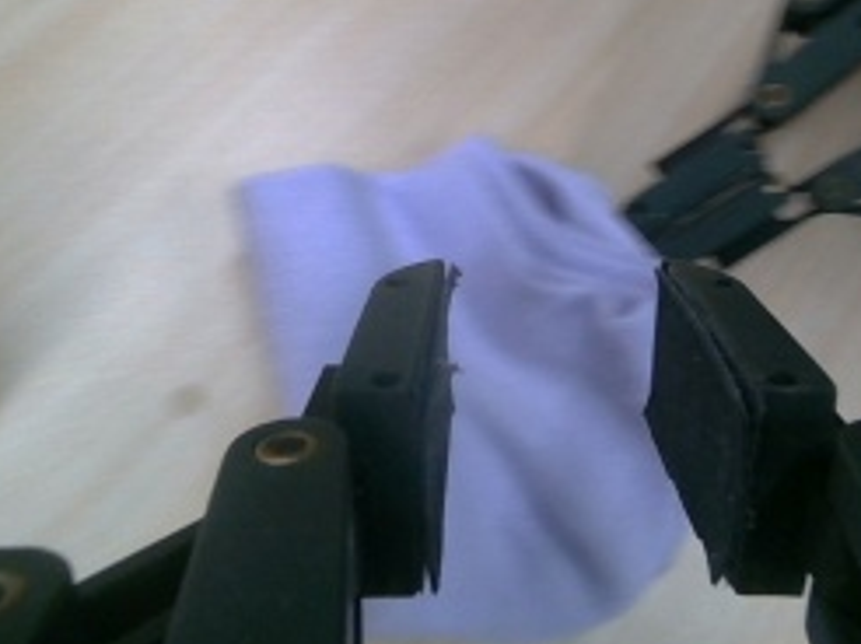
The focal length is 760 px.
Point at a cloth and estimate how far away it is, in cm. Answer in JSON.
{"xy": [565, 523], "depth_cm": 15.8}
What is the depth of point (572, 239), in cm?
16.5
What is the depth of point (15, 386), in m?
0.142
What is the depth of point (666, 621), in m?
0.173
